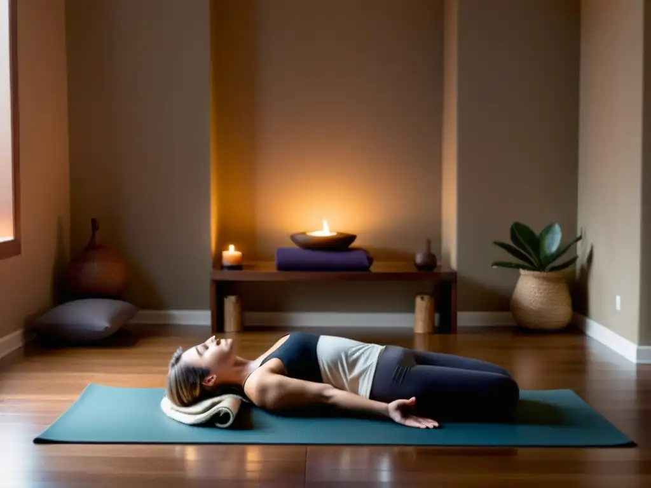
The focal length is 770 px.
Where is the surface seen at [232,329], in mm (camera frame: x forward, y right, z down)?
(4996, -602, 553)

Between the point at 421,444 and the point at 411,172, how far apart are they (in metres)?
2.95

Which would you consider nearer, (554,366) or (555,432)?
(555,432)

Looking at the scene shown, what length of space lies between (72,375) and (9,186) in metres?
1.22

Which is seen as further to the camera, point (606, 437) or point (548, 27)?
point (548, 27)

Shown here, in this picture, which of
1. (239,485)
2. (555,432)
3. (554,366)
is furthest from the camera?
(554,366)

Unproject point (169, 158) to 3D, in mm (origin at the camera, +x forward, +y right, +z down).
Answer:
(5156, -1042, -571)

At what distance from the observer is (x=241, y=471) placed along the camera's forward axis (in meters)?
2.51

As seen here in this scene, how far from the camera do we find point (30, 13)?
4574 millimetres

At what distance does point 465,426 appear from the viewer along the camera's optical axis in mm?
2939

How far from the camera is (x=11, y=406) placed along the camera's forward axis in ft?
10.5

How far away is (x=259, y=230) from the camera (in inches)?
214

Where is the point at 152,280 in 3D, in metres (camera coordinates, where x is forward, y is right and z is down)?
(5.23, -1.17, 0.25)

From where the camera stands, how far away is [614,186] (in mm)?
4434

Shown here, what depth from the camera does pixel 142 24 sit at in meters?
5.12

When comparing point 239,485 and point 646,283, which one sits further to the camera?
point 646,283

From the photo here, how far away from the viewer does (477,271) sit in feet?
16.9

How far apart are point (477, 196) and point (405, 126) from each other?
2.41ft

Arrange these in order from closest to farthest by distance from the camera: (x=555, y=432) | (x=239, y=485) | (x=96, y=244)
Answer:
(x=239, y=485) → (x=555, y=432) → (x=96, y=244)

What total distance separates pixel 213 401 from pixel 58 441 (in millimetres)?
573

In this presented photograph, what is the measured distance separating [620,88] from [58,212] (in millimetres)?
3525

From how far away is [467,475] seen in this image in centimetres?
247

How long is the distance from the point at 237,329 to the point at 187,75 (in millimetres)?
1712
